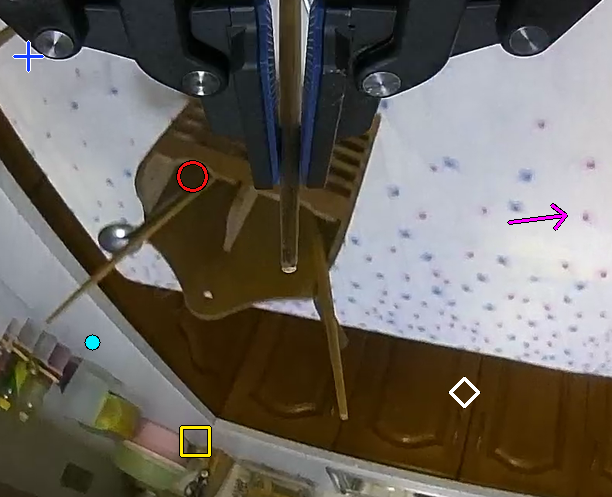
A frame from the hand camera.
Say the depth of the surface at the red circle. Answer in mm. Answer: 355mm or so.
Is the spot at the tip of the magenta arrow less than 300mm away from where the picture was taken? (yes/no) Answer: No
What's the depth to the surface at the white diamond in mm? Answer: Roughly 1255mm.
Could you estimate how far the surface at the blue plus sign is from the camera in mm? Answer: Its depth is about 413mm.
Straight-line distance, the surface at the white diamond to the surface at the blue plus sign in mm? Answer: Best guess: 1274mm.
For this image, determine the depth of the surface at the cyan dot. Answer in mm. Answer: It's about 998mm away.
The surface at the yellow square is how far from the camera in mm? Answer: It's about 1657mm away.
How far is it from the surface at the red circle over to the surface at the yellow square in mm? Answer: About 1551mm apart.
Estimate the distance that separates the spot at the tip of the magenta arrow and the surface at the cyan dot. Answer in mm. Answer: It's about 977mm.
